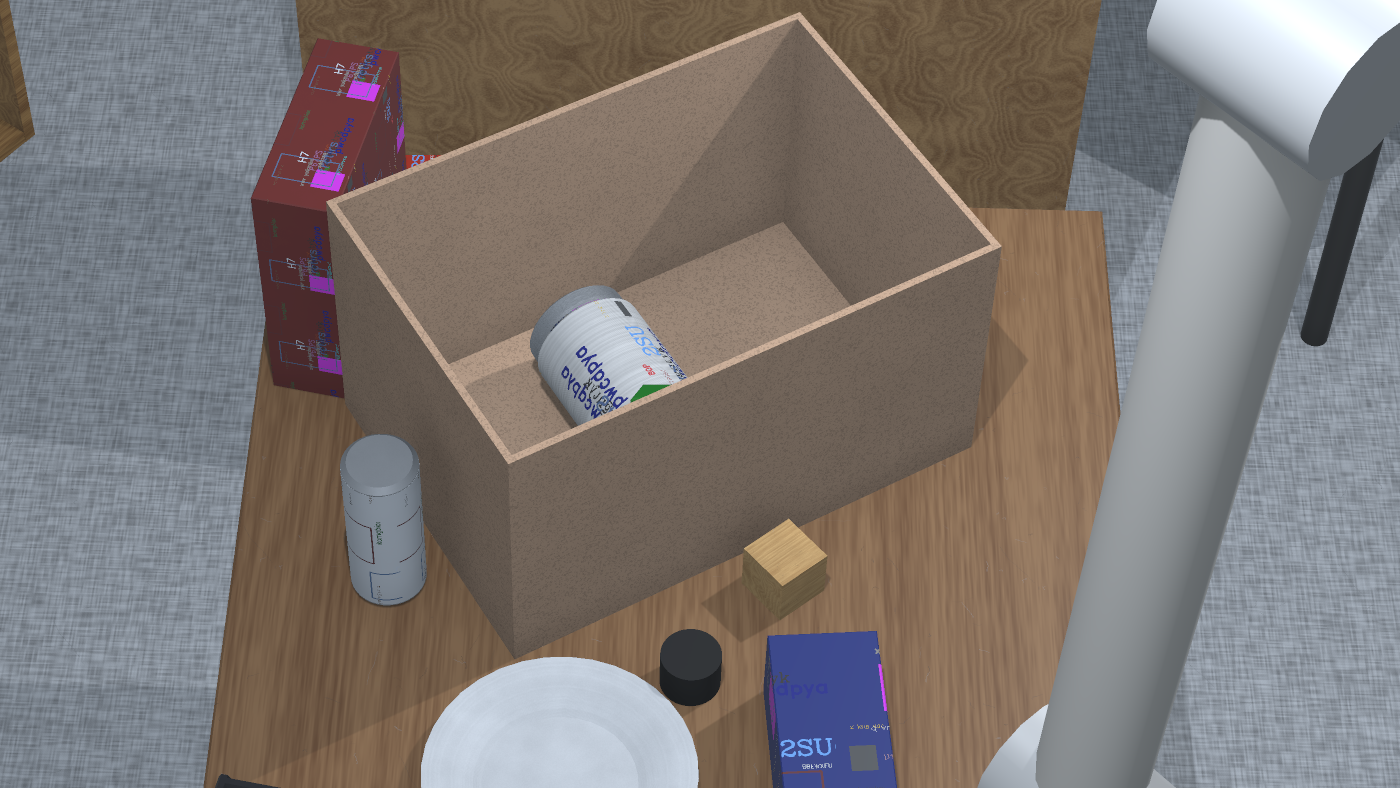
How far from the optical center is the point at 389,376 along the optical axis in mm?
2171

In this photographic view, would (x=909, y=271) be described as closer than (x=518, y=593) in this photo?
No

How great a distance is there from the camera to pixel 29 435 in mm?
3114

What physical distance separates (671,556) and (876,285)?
281mm

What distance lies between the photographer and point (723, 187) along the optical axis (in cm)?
236.0

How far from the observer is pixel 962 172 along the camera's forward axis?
2.726m

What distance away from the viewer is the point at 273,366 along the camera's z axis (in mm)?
2301

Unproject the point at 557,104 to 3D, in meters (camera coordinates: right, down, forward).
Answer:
(-0.121, -0.246, 2.668)

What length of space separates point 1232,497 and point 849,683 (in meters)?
0.490

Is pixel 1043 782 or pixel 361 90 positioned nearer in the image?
pixel 1043 782

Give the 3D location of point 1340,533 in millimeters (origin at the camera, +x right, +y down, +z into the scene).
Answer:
(628, 137, 3082)

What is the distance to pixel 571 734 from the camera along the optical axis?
6.986 feet

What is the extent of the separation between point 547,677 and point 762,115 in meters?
0.462

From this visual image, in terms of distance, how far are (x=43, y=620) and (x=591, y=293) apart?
0.931m

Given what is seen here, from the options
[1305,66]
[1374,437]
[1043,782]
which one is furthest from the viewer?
[1374,437]

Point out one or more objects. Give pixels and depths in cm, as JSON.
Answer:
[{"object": "box", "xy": [294, 189], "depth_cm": 216.6}, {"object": "can", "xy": [384, 518], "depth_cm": 211.4}]

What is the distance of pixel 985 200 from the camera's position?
9.034 feet

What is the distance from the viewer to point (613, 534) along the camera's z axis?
212.6cm
